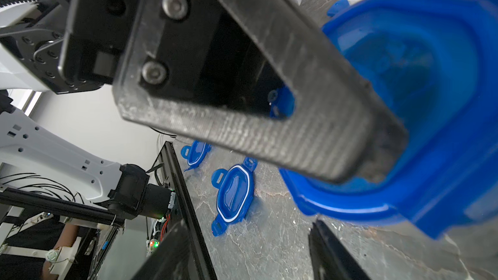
- Can you tell me the distance from the gripper's fingers to the blue lid at (x=232, y=181)?
- 279 millimeters
